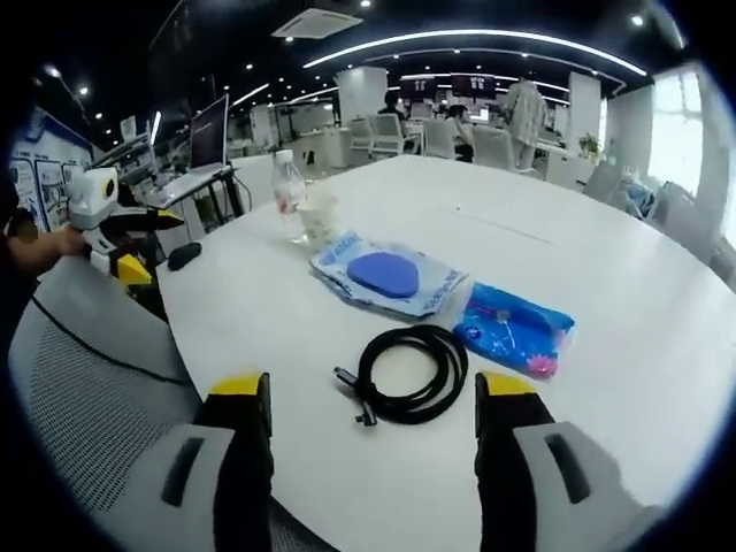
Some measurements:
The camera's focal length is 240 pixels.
camera depth of point [289, 427] - 15 cm
range to point [558, 252] - 29 cm
camera range to point [175, 365] - 19 cm
depth reading for point [198, 246] - 36 cm
point [289, 449] camera depth - 14 cm
direct distance point [289, 449]–point [558, 252] - 41 cm
camera-to-point [353, 300] distance - 25 cm
